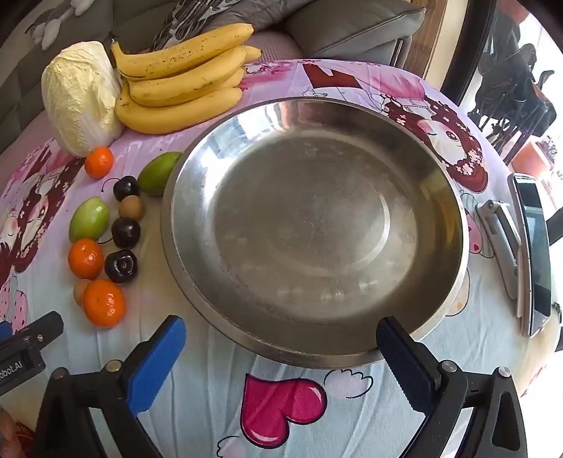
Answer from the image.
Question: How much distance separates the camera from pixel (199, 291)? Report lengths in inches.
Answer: 4.8 inches

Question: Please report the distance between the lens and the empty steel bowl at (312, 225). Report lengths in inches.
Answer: 7.0 inches

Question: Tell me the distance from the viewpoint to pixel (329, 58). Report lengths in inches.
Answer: 15.1 inches

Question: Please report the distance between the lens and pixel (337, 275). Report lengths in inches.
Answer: 6.2 inches

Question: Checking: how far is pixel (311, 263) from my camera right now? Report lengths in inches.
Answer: 6.4 inches

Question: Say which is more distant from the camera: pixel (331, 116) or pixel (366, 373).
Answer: pixel (331, 116)

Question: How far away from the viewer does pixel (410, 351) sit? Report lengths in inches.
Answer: 2.7 inches

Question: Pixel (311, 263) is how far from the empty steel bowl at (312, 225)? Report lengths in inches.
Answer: 1.2 inches

